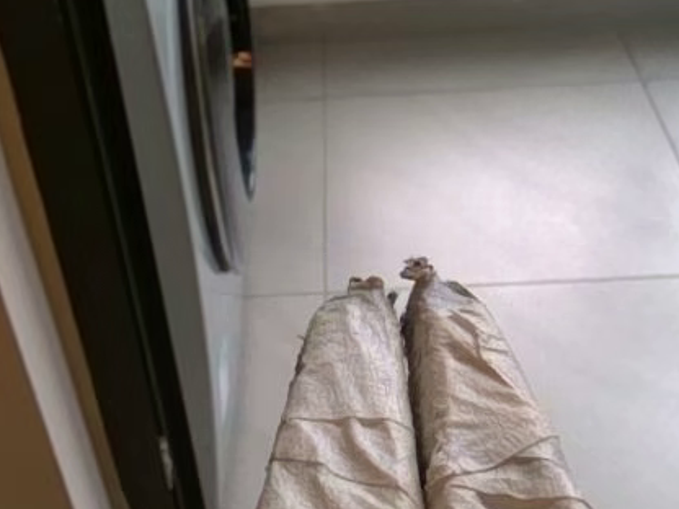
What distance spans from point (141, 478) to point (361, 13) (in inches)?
67.81

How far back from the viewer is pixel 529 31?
7.577 feet

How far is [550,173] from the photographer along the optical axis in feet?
6.153

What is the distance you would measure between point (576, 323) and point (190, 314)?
68.8 centimetres

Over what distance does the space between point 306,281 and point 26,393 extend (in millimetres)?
1102

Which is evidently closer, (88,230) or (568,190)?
(88,230)

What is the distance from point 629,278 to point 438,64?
764 mm

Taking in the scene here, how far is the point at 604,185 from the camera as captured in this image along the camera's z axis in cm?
183.6

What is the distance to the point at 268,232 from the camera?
1.776m

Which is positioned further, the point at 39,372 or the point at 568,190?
the point at 568,190

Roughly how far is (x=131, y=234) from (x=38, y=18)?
144 millimetres

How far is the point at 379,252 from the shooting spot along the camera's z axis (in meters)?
1.715

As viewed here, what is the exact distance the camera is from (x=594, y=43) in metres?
2.250

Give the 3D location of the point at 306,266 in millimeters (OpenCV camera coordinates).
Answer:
(-56, 21, 1699)

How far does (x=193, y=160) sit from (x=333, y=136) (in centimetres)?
99.6

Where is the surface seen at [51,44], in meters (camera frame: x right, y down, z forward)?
(-0.147, -0.106, 0.549)

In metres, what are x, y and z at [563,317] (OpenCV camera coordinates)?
(0.327, 0.093, 1.566)

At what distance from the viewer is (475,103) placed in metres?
2.089

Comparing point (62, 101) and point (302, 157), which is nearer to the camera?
point (62, 101)

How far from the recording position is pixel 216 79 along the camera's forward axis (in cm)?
117.0

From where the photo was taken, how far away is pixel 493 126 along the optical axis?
2.018 m
